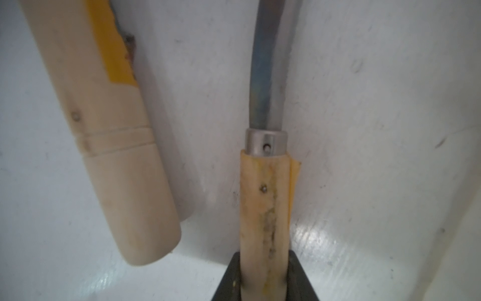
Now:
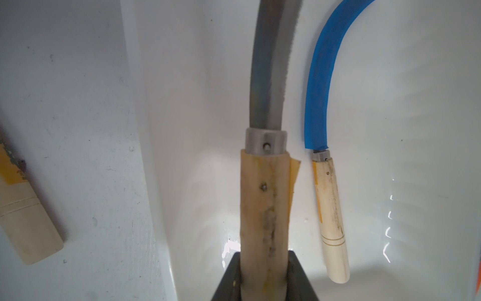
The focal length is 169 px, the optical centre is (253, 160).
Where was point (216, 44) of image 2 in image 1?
out of view
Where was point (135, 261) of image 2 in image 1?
hidden
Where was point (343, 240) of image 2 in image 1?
out of view
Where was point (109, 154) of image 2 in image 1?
[313, 75]
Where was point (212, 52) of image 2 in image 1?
out of view
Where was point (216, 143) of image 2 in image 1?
out of view
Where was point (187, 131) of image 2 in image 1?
out of view
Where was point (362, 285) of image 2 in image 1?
out of view
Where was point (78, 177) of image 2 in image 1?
[236, 111]
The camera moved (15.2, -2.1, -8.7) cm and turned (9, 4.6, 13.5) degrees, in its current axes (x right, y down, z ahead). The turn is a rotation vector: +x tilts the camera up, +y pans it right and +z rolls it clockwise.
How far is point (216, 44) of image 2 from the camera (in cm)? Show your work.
In image 1: out of view, so can't triangulate
Depth ≈ 16.2 cm
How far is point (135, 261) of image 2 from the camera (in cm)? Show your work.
In image 1: hidden, so can't triangulate
Depth ≈ 17.7 cm
